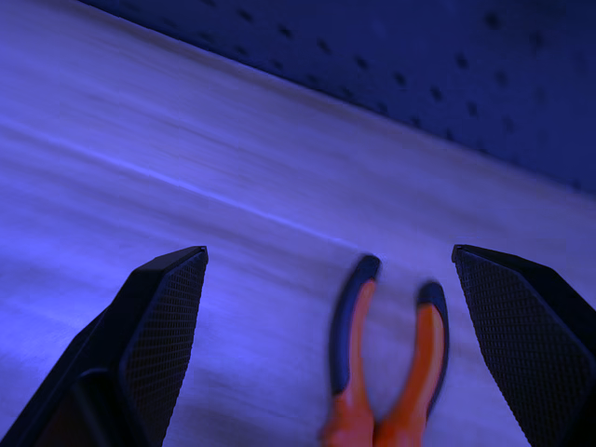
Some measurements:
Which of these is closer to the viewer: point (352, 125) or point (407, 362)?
point (407, 362)
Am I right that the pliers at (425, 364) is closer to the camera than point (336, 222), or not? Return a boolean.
True
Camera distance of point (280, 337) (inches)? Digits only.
6.8
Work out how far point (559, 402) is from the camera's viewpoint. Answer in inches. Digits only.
2.5
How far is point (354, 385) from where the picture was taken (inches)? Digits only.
6.3
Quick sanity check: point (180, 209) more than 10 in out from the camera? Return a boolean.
False
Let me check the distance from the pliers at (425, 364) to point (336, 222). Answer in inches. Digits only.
3.4
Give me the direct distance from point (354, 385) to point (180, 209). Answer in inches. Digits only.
4.7
